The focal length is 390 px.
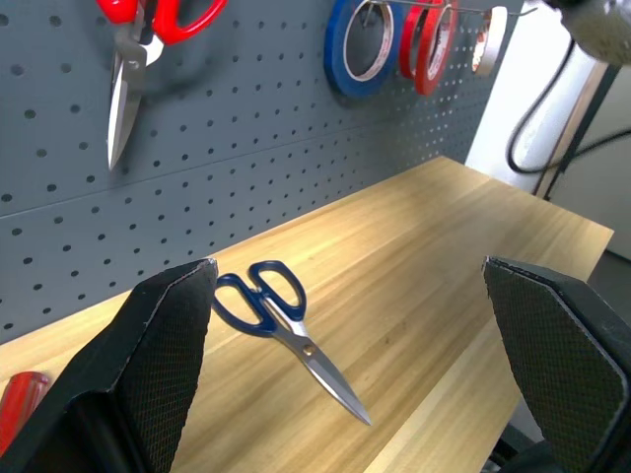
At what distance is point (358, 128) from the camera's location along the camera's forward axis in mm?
479

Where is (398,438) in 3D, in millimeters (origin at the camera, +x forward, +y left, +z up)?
(263, -59, -138)

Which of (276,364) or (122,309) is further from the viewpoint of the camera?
(276,364)

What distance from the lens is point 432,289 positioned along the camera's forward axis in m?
0.394

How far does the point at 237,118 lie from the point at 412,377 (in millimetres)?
260

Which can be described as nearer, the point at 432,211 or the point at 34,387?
the point at 34,387

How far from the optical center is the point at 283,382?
288mm

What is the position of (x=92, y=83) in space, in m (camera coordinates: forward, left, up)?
(0.239, 0.137, 0.096)

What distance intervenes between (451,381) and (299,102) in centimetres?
28.7

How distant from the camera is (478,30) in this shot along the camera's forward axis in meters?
0.581

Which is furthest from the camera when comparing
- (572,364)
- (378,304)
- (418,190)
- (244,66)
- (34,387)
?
(418,190)

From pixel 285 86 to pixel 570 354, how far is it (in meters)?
0.339

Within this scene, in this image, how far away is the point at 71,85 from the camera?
9.14 inches

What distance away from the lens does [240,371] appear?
29.2cm

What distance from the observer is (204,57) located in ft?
0.934

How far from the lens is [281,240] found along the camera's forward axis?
43.1 centimetres

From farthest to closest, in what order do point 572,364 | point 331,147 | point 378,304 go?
1. point 331,147
2. point 378,304
3. point 572,364

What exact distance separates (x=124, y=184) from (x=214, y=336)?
138mm

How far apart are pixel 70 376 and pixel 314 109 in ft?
1.239

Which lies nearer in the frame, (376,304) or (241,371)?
(241,371)

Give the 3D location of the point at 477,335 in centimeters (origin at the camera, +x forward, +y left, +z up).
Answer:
(34.8, -14.9, -8.9)

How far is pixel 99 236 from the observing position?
305mm

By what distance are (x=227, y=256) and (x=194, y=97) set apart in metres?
0.163
